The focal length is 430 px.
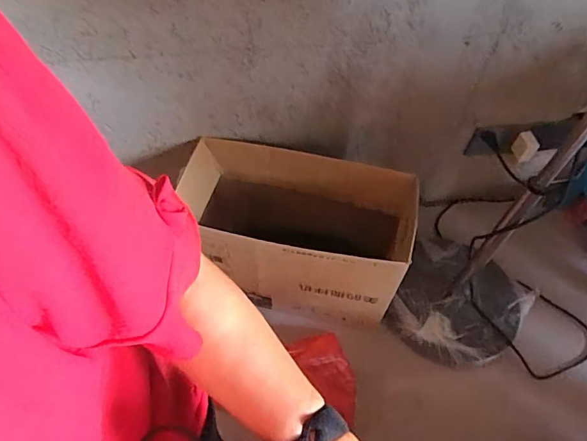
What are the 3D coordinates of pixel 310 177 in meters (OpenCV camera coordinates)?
(0.034, -0.084, 0.853)

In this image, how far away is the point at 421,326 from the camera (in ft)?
3.063

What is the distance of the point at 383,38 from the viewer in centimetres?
73.1

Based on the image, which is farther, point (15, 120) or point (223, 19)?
point (223, 19)

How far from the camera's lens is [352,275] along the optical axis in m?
0.770

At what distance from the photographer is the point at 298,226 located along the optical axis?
3.430 feet

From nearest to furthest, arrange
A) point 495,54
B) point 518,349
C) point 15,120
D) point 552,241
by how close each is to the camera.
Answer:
1. point 15,120
2. point 495,54
3. point 518,349
4. point 552,241

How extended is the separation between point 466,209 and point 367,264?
550 mm

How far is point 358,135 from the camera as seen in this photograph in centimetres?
88.8

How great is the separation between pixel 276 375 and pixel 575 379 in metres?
0.885

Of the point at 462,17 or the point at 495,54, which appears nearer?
the point at 462,17

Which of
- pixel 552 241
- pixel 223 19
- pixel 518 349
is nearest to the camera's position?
pixel 223 19

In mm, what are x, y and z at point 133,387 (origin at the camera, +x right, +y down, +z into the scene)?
(-139, 145, 372)

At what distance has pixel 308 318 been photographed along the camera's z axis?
971 millimetres

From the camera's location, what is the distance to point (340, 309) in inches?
36.07

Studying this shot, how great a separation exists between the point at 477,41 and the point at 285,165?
40.6 centimetres

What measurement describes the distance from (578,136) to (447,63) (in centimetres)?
28.0

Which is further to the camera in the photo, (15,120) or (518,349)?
(518,349)

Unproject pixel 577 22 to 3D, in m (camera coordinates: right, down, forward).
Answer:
(0.496, -0.345, 0.769)

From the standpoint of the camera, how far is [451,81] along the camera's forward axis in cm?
82.5

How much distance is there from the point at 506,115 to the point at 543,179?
1.016 feet

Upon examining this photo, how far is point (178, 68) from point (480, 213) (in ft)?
2.765

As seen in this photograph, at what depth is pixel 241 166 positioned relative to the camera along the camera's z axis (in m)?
0.870
